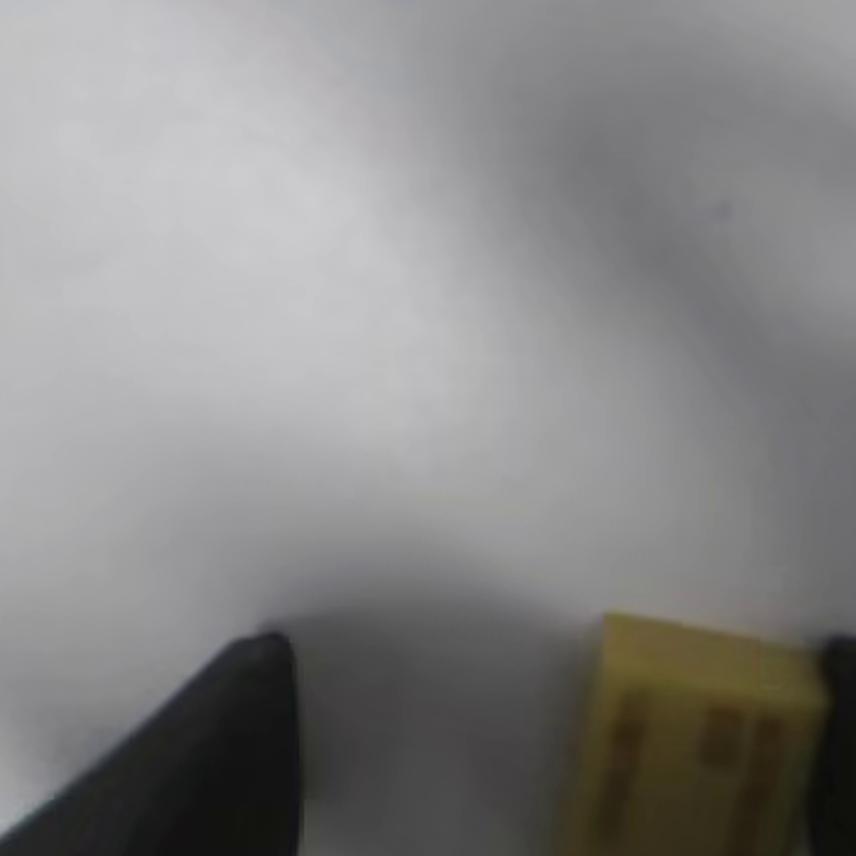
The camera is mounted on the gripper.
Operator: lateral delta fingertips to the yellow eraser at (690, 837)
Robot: The lateral shift required before the jaws line up with the yellow eraser at (690, 837) is 1.3 cm right.
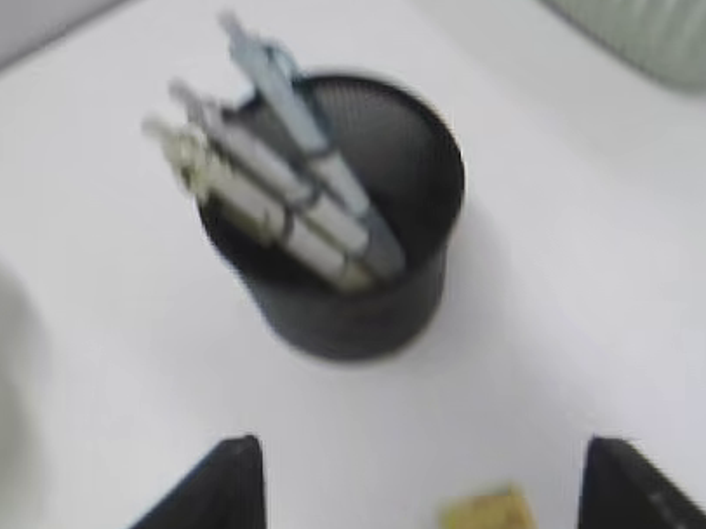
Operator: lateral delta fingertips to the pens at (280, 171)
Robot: The lateral shift required before the jaws line up with the pens at (280, 171) is 3.9 cm left.
